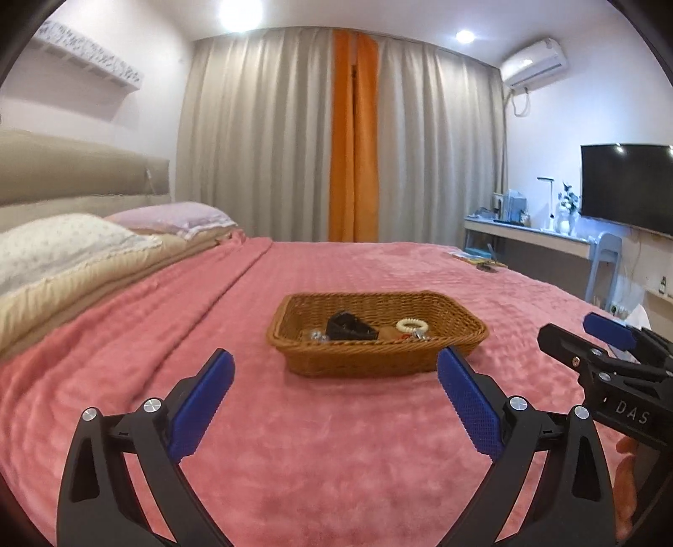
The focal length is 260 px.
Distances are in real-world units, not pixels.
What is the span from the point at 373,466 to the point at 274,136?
87.12 inches

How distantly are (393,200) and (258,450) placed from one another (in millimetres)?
2157

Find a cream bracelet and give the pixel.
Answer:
(412, 324)

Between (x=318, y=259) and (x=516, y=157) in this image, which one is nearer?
(x=318, y=259)

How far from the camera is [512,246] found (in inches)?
75.79

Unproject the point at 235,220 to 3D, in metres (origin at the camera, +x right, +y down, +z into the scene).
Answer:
(-0.845, -0.490, 2.018)

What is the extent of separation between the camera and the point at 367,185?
203.4cm

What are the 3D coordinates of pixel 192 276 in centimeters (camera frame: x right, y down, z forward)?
(-42.1, -0.9, 67.9)

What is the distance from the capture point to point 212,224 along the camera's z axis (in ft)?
3.620

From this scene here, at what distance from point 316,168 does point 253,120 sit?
694 mm

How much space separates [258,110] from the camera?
1.776m

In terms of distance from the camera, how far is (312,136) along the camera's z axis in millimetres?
1867

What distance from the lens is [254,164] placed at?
75.23 inches

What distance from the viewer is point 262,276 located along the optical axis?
0.760 metres

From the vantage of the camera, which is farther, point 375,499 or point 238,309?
point 238,309

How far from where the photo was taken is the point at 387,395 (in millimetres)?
274

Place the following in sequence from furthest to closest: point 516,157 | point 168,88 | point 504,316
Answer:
point 516,157, point 168,88, point 504,316

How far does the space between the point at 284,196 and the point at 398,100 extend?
134.6 centimetres
